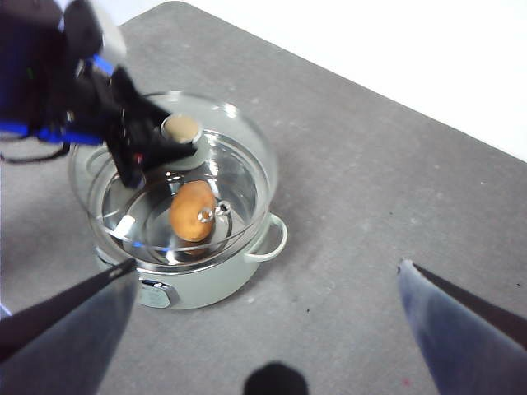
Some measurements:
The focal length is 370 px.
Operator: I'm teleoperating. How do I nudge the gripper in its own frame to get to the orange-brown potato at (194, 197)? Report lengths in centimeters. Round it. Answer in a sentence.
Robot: The hand-frame displacement from the fingertips to the orange-brown potato at (194, 197) is 10 centimeters left, 12 centimeters down and 37 centimeters forward.
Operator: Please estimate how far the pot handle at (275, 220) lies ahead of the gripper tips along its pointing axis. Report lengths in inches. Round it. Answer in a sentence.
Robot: Counting only the direction the gripper points, the pot handle at (275, 220) is ahead of the jaw tips by 13 inches.
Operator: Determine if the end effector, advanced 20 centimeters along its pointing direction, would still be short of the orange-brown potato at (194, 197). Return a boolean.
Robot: True
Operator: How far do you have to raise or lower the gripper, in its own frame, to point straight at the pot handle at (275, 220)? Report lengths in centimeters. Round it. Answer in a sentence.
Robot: The TCP, moving up or down in gripper coordinates to center on the pot handle at (275, 220), needs to go 14 centimeters down.
